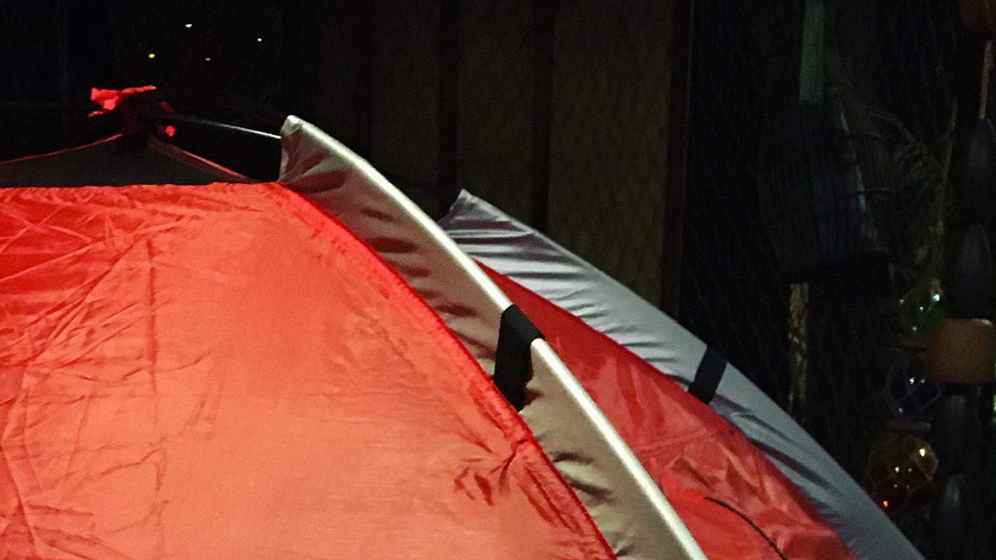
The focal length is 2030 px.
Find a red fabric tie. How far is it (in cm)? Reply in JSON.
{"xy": [126, 111], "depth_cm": 216.9}
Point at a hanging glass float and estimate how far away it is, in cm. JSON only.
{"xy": [901, 474], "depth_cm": 332.9}
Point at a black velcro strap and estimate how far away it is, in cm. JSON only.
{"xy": [515, 355], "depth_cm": 199.7}
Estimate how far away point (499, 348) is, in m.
2.005
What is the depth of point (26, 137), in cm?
343.4
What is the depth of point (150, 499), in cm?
189.8
